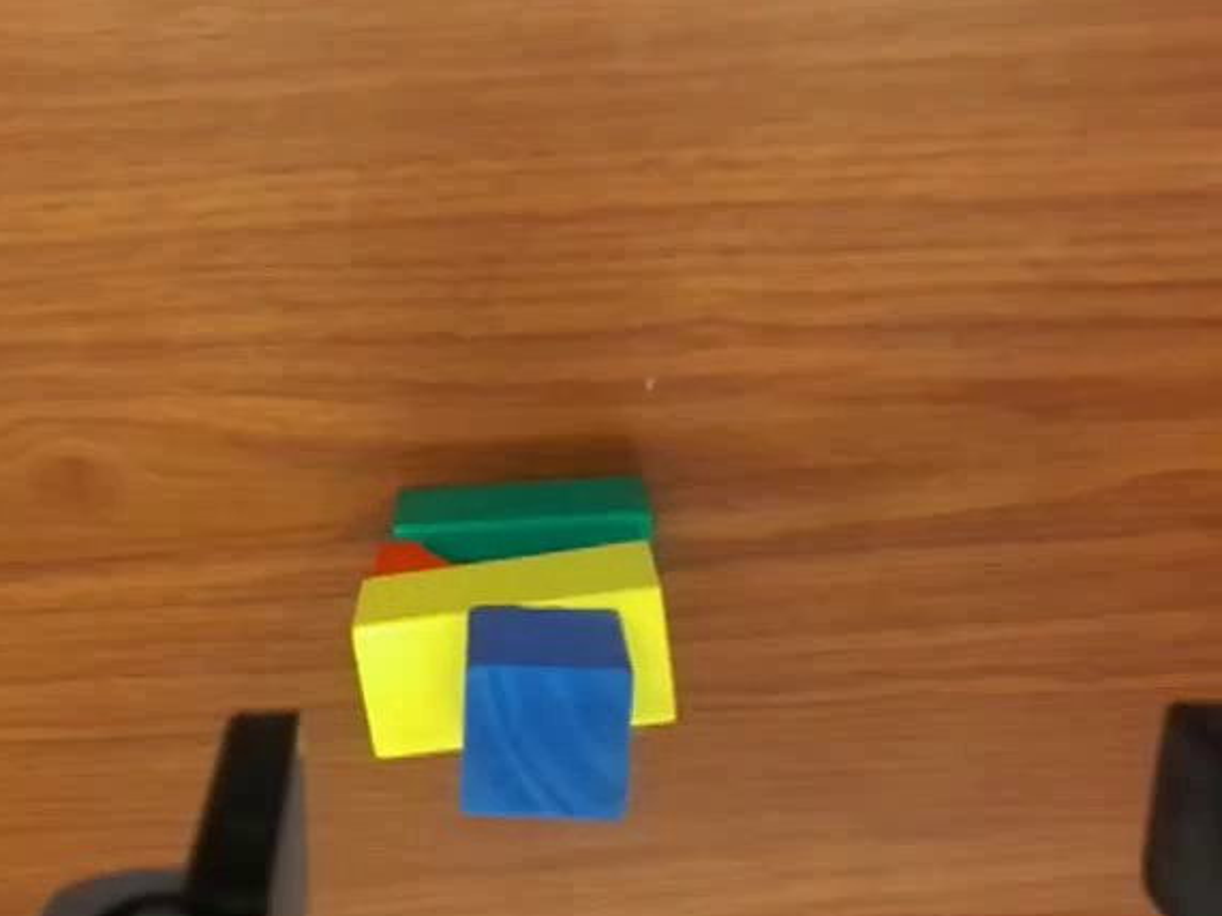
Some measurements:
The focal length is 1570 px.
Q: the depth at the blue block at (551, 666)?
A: Maybe 26.5 centimeters.
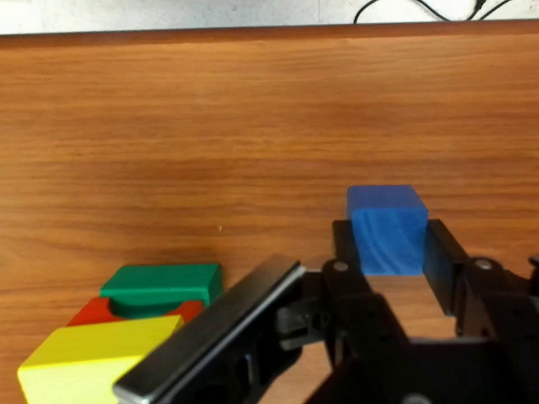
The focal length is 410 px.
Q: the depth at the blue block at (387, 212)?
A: Maybe 15.8 centimeters.
